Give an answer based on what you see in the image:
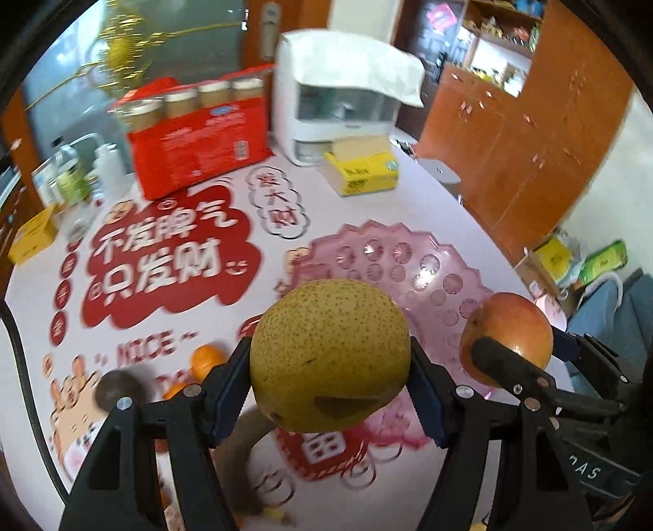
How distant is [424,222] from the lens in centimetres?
45.2

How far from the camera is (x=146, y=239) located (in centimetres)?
34.4

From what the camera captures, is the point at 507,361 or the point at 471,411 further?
the point at 507,361

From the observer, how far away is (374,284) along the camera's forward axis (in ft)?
1.100

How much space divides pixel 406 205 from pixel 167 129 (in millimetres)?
473

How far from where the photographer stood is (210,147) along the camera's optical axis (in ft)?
1.289

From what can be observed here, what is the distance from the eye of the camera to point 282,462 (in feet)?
0.683

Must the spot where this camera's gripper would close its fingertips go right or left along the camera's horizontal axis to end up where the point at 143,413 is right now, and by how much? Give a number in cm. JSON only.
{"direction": "left", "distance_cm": 6.1}

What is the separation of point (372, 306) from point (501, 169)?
188.1 centimetres

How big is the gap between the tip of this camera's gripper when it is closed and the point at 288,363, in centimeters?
5.9

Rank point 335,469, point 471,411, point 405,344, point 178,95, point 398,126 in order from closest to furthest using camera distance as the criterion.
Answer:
point 471,411 < point 405,344 < point 335,469 < point 178,95 < point 398,126

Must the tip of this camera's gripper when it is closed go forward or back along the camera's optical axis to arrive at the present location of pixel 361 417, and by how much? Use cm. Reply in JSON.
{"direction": "back", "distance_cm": 3.9}

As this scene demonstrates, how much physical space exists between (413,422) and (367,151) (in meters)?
0.451

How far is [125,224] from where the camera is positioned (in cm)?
35.6

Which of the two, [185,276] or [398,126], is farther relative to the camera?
[398,126]

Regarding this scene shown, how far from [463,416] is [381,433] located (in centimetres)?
15.4

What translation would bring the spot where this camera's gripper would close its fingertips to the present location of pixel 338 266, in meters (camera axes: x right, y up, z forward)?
(0.017, 0.047, 0.181)

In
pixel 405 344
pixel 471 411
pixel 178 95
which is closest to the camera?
pixel 471 411

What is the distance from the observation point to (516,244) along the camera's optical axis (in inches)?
54.41

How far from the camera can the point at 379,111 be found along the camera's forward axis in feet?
1.481

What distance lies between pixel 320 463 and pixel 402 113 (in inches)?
129.22

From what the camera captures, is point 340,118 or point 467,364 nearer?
point 467,364

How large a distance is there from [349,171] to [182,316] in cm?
36.2

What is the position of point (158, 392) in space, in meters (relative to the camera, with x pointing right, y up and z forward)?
(-0.196, -0.135, 0.225)

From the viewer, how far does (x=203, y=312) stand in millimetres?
293

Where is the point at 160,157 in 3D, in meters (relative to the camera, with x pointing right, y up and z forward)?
(-0.292, 0.211, 0.337)

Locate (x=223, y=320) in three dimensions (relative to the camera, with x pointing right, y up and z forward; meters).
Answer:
(-0.126, -0.053, 0.292)
